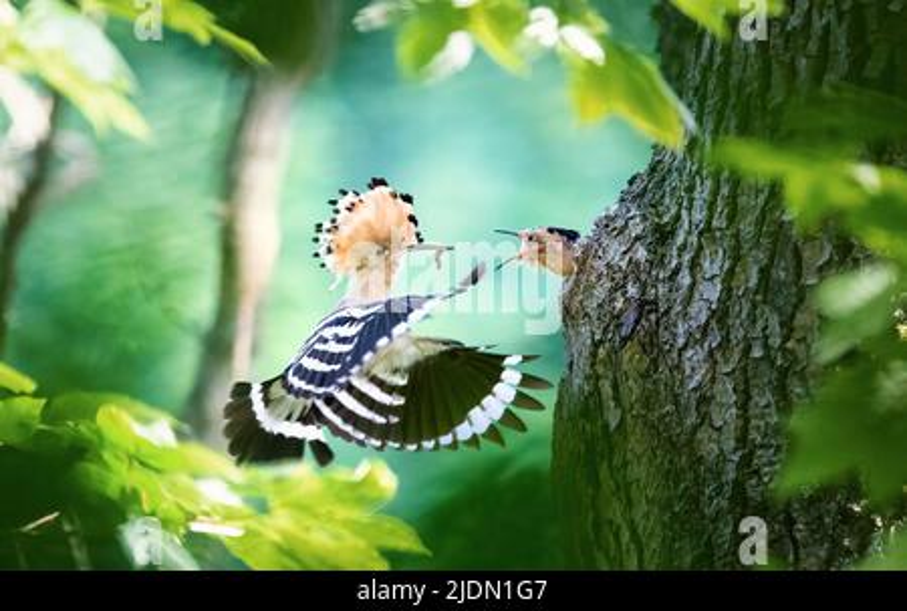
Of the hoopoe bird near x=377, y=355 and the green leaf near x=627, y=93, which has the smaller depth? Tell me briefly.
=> That would be the green leaf.
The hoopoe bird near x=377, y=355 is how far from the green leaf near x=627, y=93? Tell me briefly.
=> I'd say 0.260 meters.
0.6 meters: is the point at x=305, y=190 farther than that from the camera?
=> yes
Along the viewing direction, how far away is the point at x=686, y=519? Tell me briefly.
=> 1.051 meters from the camera.
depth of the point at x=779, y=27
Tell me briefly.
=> I'd say 1.054 meters.
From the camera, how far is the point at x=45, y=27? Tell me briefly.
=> About 0.945 meters.
